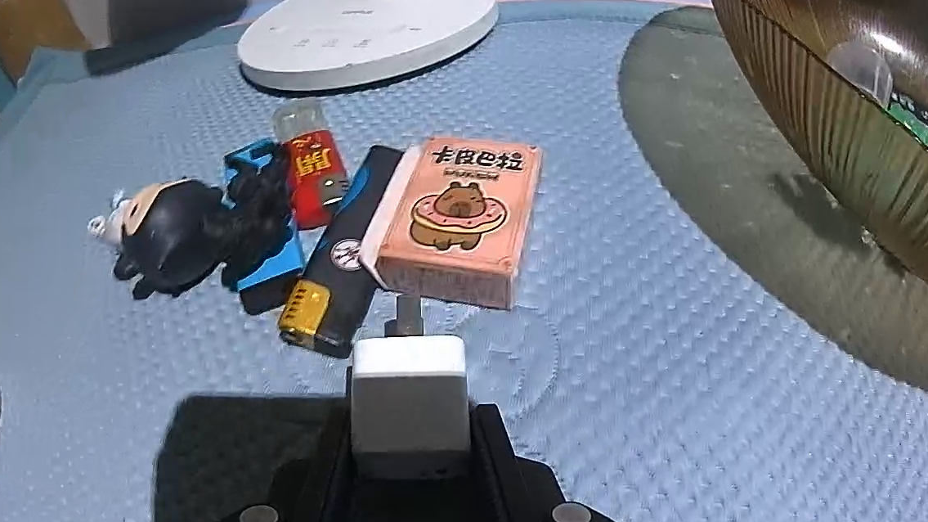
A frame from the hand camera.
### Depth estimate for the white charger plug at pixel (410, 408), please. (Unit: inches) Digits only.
4.2

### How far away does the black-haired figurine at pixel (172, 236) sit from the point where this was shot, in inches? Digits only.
5.9

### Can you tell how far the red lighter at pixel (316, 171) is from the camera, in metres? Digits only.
0.183

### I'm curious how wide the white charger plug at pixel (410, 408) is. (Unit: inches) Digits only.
1.0

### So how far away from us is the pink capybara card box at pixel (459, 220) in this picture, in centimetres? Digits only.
14.3

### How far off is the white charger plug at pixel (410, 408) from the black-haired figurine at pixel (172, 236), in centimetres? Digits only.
9.8

